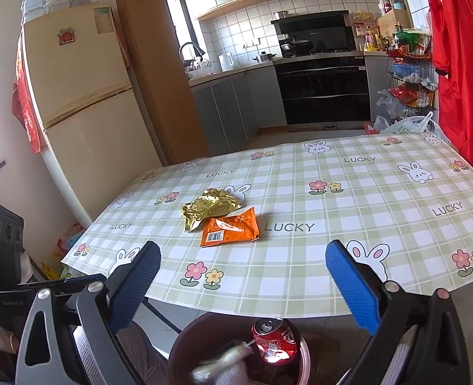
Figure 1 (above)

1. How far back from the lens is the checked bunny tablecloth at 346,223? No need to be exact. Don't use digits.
Fourteen inches.
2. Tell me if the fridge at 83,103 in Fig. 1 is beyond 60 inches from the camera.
Nope.
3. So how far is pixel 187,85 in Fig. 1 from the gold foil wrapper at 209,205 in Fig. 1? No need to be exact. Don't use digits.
Thirty-seven inches.
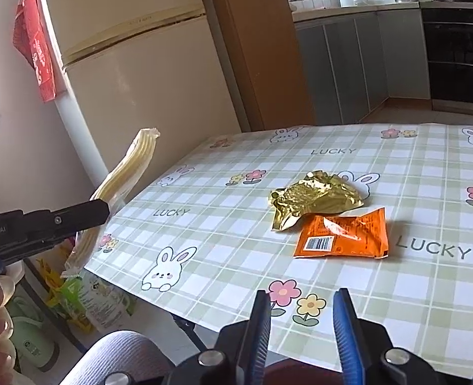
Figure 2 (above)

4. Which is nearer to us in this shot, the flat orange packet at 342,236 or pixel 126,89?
The flat orange packet at 342,236.
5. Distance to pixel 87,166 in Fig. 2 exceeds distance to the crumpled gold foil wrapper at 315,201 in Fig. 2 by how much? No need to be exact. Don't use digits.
Twenty-four inches.
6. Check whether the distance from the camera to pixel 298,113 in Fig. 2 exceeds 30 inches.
Yep.
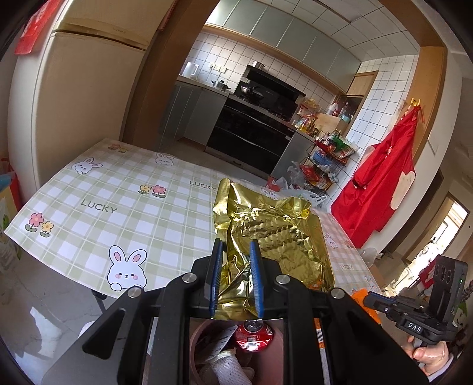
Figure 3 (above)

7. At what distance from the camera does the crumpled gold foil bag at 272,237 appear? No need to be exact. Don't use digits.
Six inches.
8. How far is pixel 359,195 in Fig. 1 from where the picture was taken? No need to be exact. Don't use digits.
Fifteen inches.
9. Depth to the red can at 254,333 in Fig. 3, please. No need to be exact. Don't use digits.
Fourteen inches.
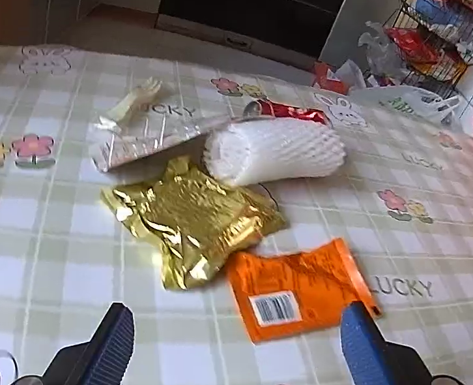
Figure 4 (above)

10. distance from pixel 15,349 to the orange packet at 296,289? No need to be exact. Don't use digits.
Eight inches.
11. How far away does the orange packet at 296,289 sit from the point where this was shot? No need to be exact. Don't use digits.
Twelve inches.
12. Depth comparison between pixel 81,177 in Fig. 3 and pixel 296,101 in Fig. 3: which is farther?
Pixel 296,101 in Fig. 3.
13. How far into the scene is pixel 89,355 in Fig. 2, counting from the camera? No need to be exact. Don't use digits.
Fourteen inches.
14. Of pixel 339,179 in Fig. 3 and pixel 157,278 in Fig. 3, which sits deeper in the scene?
Pixel 339,179 in Fig. 3.
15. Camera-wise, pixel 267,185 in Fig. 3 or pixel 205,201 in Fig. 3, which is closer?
Pixel 205,201 in Fig. 3.
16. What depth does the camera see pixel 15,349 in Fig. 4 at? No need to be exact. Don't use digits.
Eight inches.
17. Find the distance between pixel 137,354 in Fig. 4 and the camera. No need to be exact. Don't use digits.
Nine inches.
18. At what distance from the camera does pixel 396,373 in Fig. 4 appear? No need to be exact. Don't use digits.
Three inches.
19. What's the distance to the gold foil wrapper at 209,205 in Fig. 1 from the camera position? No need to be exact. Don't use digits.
Nineteen inches.
